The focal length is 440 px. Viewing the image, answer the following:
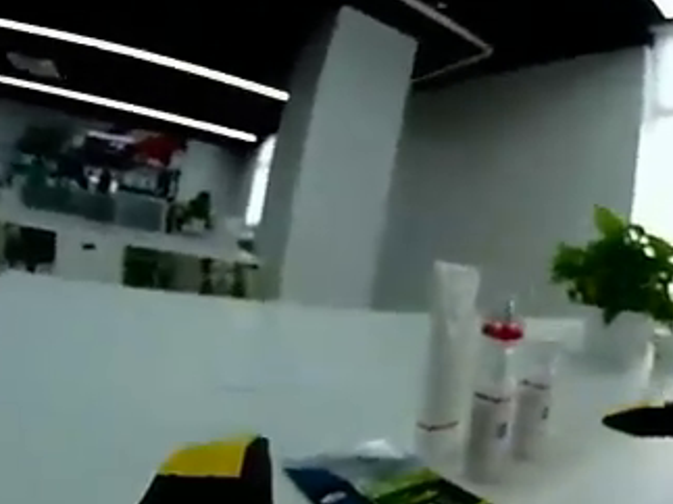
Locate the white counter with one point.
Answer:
(69,380)

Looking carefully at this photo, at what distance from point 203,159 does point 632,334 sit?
15.963 ft

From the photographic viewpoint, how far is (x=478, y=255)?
3.096m

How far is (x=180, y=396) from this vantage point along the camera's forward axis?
1.483 ft

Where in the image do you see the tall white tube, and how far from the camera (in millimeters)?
(449, 338), 386 millimeters

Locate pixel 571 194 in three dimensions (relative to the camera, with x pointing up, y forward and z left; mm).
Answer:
(365, 2480, -1461)

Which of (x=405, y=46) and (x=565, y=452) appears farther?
(x=405, y=46)

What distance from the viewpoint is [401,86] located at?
3142mm

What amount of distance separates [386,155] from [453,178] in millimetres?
646

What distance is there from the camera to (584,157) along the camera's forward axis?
2.420 metres

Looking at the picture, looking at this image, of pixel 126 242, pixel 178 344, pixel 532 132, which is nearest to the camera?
pixel 178 344

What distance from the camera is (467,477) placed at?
34.6 cm

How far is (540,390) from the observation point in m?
0.377

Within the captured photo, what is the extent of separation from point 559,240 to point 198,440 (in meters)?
2.652

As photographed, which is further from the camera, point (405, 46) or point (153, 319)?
point (405, 46)

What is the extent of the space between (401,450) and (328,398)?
0.483 ft

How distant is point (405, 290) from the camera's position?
3736mm

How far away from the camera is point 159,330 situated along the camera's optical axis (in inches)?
27.15

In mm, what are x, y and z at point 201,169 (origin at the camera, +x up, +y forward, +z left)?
(907, 4961, 1628)
